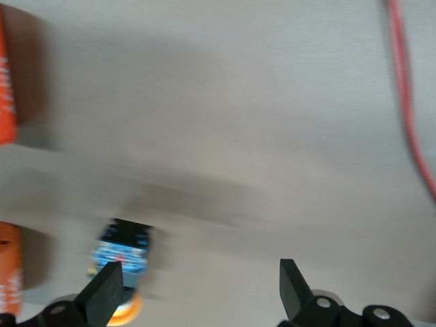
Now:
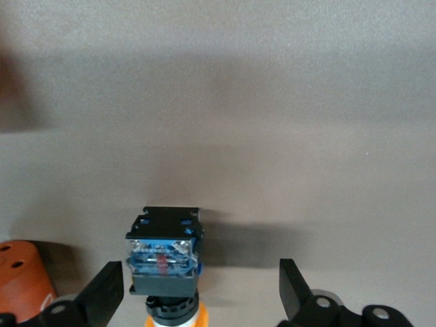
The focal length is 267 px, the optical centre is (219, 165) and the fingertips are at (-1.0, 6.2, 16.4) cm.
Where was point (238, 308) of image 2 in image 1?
[165, 302]
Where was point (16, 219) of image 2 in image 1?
[10, 207]
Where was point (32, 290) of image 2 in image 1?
[9, 263]
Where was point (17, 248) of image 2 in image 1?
[5, 229]
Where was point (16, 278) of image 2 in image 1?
[0, 253]
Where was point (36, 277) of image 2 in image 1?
[15, 254]
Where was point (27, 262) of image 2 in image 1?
[11, 242]
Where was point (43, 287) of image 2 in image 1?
[18, 262]
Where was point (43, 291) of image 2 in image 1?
[17, 265]
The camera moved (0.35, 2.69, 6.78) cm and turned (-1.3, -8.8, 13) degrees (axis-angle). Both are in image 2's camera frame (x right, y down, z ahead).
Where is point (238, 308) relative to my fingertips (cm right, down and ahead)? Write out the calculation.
Match in image 1: (165, 302)
Lens distortion: small, but the point shifts too little to triangulate reliably
Estimated depth ≈ 18.4 cm
Right of the camera = (x - centre x) · depth / focal length = (238 - 219) · 18.4 / 267 = 1.3 cm
Down from the camera = (y - centre y) · depth / focal length = (308 - 165) · 18.4 / 267 = 9.9 cm
From the fingertips = (right, down, depth) - fingertips = (1.3, 9.9, 18.4) - (-1.0, 6.2, 16.4) = (2.3, 3.7, 2.0) cm
If I closed now, would that point be between the fingertips? no
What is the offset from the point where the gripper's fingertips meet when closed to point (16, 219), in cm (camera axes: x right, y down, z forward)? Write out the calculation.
Match in image 1: (10, 207)
Lens distortion: small
Corrected for the turn = (10, 207) rotated by (1.3, 8.8, -13) degrees = (82, 234)
Parallax in x = 82 - 16 = 66 px
Pixels from centre = 82 - 219 = -137 px
Depth = (focal length · move right - pixels from centre · move ahead) / parallax = (267 · 0.35 - (-137) · 6.78) / 66 = (93.45 - (-928.86)) / 66 = 1022.31 / 66 = 15.5 cm
Right of the camera = (x - centre x) · depth / focal length = (16 - 219) · 15.5 / 267 = -11.8 cm
Down from the camera = (y - centre y) · depth / focal length = (219 - 165) · 15.5 / 267 = 3.1 cm
From the fingertips = (right, down, depth) - fingertips = (-11.8, 3.1, 15.5) - (-1.0, 6.2, 16.4) = (-10.8, -3.1, -0.9) cm
If I closed now, would that point be between the fingertips? no
